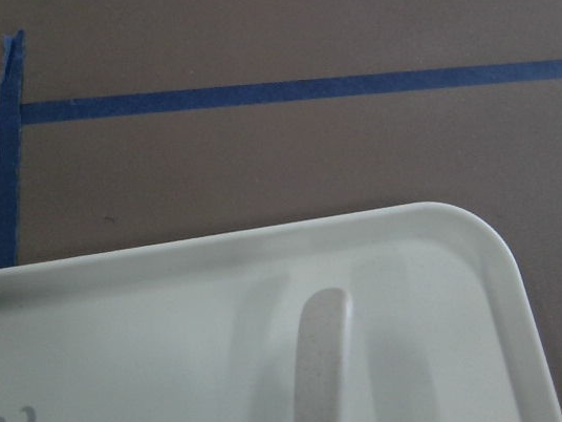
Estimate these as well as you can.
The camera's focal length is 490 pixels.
**Question:** Depth check: is the point at 80,120 in front of the point at 78,373 from the camera's point of view? True or false?
**Answer:** false

**Question:** does the point at 153,181 sit closer to the lens than the point at 333,302 does
True or false?
**Answer:** false

**Question:** What's the depth to the point at 22,143? Answer in a sentence.
**Answer:** Its depth is about 207 millimeters.

